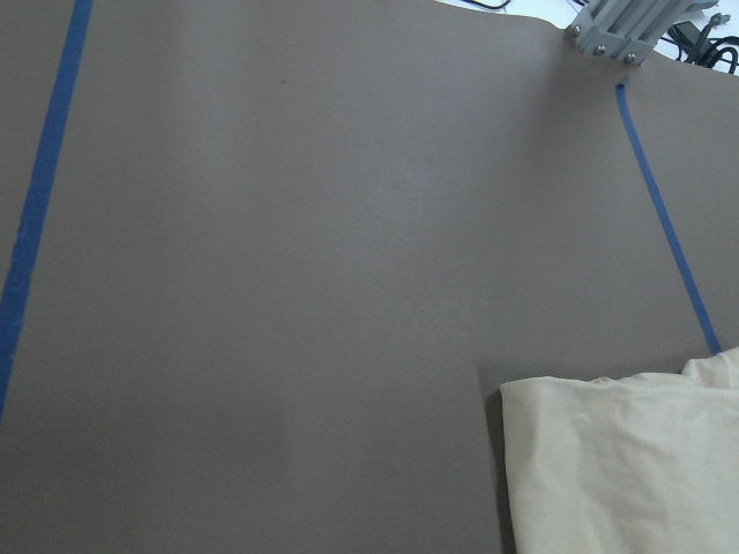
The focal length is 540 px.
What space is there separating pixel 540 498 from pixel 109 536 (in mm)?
195

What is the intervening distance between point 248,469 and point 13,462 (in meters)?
0.090

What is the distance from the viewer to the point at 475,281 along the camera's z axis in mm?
315

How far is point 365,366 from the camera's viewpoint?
10.63 inches

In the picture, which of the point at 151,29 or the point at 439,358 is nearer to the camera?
the point at 439,358

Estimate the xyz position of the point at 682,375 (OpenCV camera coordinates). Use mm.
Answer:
(190, 58, 326)

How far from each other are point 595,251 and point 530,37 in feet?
0.662

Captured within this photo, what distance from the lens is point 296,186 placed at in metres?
0.307

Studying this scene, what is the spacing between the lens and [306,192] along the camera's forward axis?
307 mm

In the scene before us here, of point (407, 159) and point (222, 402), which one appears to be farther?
point (407, 159)

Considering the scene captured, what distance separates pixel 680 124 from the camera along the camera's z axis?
1.488ft

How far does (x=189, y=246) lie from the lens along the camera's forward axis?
10.65 inches

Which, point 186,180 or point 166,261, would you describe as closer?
point 166,261

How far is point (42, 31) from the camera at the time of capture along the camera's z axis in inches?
11.88

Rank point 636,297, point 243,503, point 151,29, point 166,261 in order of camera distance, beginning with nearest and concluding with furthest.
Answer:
point 243,503, point 166,261, point 151,29, point 636,297

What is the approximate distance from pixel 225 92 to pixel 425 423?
22.3 cm

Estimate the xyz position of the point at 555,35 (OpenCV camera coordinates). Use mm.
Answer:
(158, -208, 455)

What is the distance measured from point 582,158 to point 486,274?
143 mm

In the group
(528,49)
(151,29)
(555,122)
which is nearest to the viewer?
(151,29)

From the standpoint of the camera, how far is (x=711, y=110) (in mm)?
479

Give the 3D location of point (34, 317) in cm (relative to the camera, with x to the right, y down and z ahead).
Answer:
(-14.6, 1.6, 23.3)

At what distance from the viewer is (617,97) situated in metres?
0.442

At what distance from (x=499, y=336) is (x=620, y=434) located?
0.085 metres
